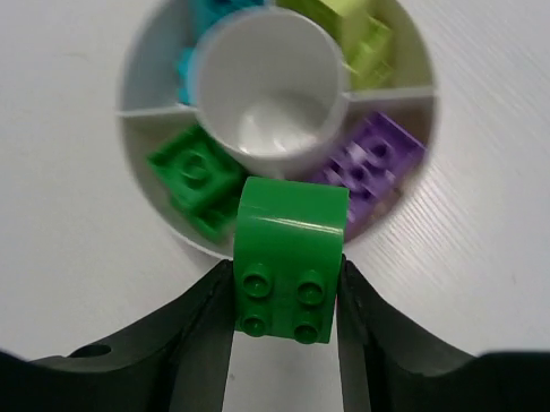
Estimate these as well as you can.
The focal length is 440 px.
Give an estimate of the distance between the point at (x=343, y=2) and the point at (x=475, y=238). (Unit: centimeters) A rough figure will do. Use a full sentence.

Measured in 3D, the distance from the point at (x=343, y=2) to the point at (x=475, y=238) is 17 centimeters.

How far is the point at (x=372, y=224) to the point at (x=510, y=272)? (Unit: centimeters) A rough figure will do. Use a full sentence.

The segment joining the point at (x=372, y=224) and the point at (x=510, y=272) has a length of 13 centimeters.

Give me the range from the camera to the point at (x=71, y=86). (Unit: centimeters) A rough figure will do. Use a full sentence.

The camera depth at the point at (x=71, y=86) is 32 centimeters.

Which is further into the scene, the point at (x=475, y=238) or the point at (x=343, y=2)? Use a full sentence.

Depth comparison of the point at (x=475, y=238) and the point at (x=343, y=2): the farther is the point at (x=475, y=238).

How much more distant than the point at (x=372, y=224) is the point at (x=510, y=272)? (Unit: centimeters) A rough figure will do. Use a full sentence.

Taking the point at (x=372, y=224) as the reference, the point at (x=510, y=272) is farther away by 7 centimeters.

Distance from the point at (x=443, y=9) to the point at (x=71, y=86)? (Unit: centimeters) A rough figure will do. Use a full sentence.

Between the point at (x=71, y=86) and the point at (x=443, y=9), the distance is 26 centimeters.

